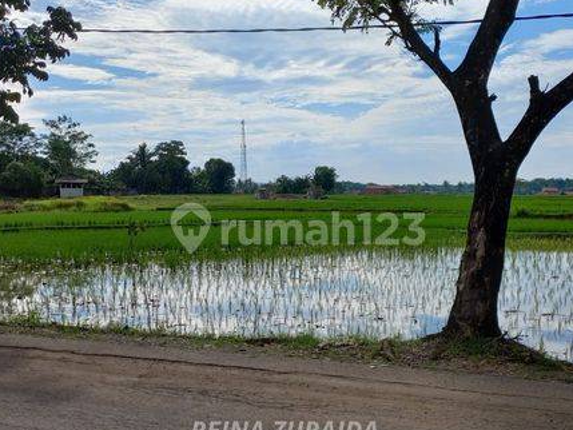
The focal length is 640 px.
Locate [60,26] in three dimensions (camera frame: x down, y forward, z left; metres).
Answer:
(-2.55, 8.79, 3.04)

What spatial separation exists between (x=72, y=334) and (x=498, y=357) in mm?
4750

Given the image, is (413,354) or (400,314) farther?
(400,314)

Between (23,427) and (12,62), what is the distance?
5642 millimetres

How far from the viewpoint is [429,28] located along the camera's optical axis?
7558mm

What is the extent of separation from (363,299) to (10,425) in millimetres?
7173

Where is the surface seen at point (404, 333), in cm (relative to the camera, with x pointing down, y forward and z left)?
(156, 845, -156)

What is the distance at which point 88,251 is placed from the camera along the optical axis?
16.5 metres

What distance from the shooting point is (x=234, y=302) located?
1054cm

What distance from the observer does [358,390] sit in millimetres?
5161

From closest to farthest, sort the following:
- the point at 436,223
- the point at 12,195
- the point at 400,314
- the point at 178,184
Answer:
the point at 400,314 < the point at 436,223 < the point at 12,195 < the point at 178,184

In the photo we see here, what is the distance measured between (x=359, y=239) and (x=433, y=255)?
4.34 m

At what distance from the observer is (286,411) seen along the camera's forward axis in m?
4.68

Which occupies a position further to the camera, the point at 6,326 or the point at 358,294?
the point at 358,294

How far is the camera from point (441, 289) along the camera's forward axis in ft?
38.7

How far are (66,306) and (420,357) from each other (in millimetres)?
6152

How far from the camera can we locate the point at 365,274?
13.6m

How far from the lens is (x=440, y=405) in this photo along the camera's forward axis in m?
4.80

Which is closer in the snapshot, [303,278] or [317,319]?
[317,319]

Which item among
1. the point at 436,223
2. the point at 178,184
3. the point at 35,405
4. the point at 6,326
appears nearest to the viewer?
the point at 35,405

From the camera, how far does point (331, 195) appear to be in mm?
68920

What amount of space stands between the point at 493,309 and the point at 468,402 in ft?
6.89

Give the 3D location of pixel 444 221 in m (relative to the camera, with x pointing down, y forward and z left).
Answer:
(0.26, 27.00, -6.65)
